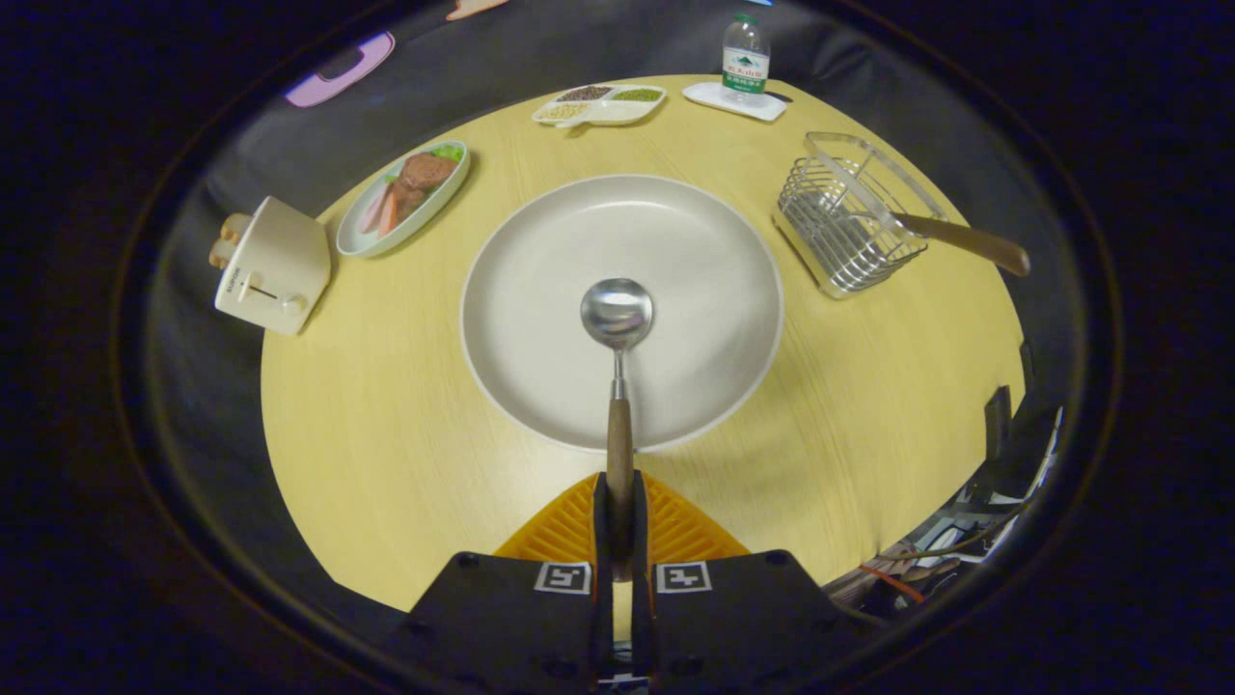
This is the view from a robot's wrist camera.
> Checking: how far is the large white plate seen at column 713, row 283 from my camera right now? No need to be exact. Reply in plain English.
Its depth is about 20 cm.
